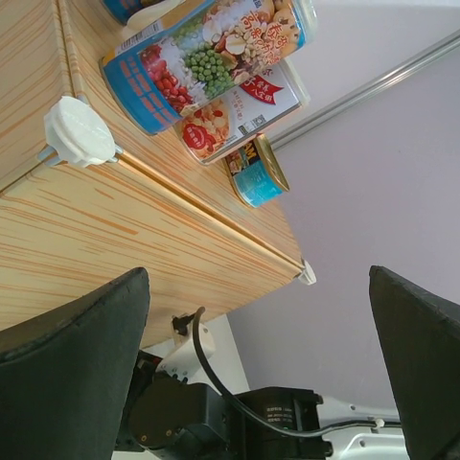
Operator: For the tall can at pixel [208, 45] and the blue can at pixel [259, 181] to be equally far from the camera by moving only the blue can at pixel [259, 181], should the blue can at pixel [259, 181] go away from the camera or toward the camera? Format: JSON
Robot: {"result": "toward the camera"}
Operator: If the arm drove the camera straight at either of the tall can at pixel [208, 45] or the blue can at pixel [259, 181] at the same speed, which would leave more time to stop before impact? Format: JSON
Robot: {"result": "the blue can"}
